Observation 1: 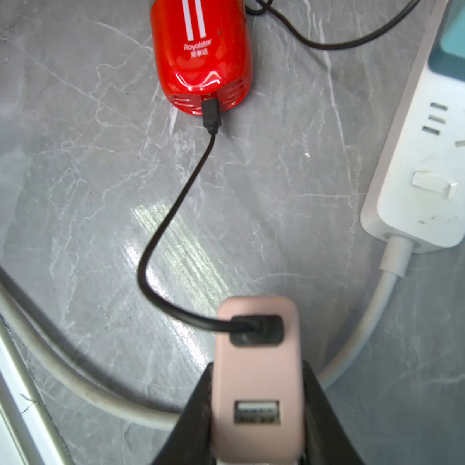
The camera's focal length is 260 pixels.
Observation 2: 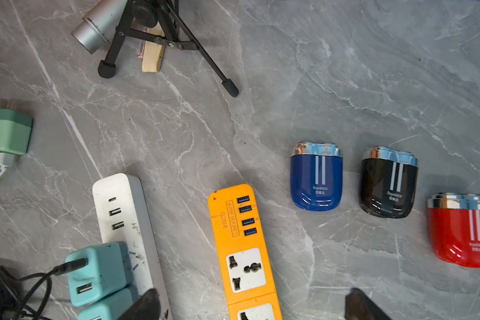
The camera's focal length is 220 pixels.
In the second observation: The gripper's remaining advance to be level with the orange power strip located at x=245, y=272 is 8.7 centimetres.
